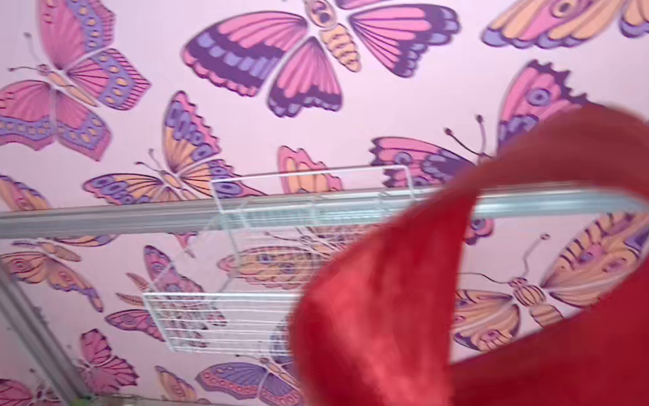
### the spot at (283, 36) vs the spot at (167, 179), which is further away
spot at (167, 179)

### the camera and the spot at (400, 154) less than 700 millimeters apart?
yes

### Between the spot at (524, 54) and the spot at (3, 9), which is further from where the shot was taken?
spot at (3, 9)

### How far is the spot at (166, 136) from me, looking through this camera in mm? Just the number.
644

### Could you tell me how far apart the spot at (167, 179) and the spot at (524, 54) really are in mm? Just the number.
511

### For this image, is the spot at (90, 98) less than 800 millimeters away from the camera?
yes

